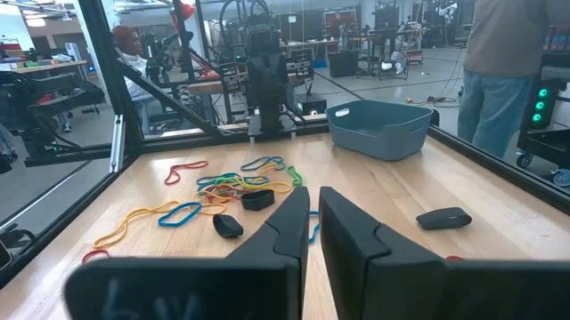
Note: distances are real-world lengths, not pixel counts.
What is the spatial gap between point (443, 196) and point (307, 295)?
0.273 m

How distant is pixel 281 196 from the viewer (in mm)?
484

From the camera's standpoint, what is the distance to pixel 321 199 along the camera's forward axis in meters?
0.100

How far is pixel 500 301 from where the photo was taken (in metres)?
0.035

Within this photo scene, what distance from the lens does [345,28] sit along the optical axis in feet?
13.197

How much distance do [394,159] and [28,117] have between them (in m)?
0.875

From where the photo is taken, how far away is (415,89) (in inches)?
136.00

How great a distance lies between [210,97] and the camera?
6.613 feet

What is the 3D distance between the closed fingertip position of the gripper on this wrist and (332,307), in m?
0.214

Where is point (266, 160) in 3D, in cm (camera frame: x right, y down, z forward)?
(-3.8, 0.4, 63.0)

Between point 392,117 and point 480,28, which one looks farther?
point 480,28

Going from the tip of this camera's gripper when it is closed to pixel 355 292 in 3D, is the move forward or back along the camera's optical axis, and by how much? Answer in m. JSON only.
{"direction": "back", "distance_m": 0.038}

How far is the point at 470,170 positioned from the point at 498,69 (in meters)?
1.069

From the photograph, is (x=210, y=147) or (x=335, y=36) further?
(x=335, y=36)

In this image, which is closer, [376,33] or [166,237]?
[166,237]

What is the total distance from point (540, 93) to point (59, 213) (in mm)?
2713

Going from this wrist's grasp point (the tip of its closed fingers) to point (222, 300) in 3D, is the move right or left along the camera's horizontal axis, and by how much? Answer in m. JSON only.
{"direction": "left", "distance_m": 0.018}

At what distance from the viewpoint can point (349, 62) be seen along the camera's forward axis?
4169 mm

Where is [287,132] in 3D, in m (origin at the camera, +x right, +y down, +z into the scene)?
(0.008, -0.069, 0.750)

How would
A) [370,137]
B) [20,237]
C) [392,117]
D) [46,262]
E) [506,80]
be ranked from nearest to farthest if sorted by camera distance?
[46,262]
[20,237]
[370,137]
[392,117]
[506,80]

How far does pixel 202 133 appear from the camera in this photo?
781mm

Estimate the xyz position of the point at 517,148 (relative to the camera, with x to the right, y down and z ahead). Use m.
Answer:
(1.750, -0.074, 2.147)

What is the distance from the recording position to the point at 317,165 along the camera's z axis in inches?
22.91

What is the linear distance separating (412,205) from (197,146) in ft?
1.770

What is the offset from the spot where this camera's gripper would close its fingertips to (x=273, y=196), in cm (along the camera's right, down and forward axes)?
(-2.7, 4.2, 35.5)

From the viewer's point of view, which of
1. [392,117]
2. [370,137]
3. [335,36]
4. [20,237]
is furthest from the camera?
[335,36]

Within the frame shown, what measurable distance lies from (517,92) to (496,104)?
90 mm
